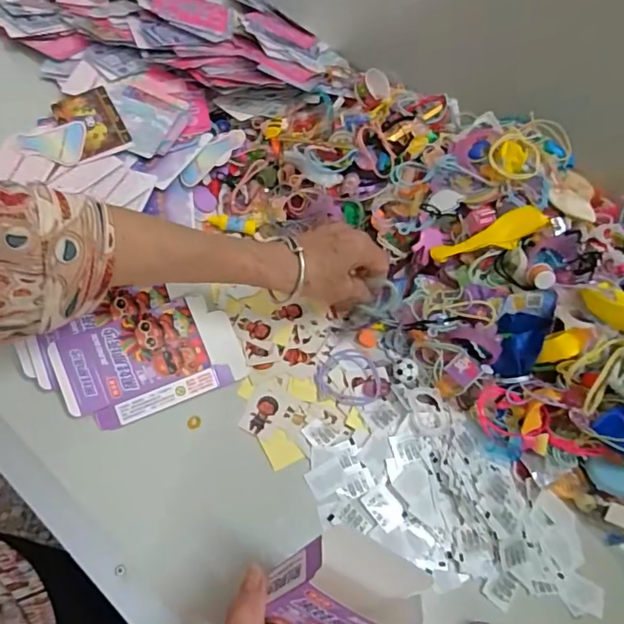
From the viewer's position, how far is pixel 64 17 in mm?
586

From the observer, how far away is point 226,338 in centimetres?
43.4

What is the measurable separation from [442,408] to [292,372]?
135 mm

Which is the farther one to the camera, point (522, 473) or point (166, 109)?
point (166, 109)

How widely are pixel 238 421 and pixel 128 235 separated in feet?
0.597

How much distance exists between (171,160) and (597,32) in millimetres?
520

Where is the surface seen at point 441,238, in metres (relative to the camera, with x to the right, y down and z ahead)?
(0.121, -0.070, 0.495)

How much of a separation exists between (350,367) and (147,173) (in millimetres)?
295

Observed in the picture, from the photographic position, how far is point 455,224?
0.498 m

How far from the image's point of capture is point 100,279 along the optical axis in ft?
1.026

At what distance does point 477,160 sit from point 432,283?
0.120 m

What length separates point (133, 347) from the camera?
1.313 feet

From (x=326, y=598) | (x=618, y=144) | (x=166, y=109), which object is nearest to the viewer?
(x=326, y=598)

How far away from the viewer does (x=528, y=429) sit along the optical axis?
424 mm

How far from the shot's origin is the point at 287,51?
57.8 cm

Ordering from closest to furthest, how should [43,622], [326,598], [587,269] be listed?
[326,598]
[43,622]
[587,269]

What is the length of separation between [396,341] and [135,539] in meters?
0.282

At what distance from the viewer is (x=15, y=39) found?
56.3 centimetres

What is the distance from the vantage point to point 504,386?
0.443 meters

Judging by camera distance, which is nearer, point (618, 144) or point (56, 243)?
point (56, 243)

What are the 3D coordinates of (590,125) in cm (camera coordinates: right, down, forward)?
(35.9, -24.3, 70.1)

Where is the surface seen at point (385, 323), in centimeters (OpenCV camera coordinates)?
(6.7, 1.1, 48.3)

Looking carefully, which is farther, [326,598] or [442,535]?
[442,535]
